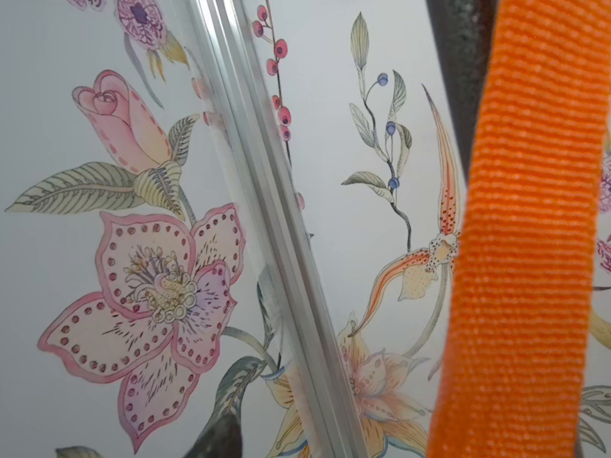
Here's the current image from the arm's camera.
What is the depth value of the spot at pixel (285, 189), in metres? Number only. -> 0.383
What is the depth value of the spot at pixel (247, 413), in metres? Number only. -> 0.372
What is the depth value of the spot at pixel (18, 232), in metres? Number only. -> 0.267
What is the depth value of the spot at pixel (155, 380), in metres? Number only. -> 0.318
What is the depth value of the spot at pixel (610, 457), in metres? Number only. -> 0.289
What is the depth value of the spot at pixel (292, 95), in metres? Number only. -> 0.357
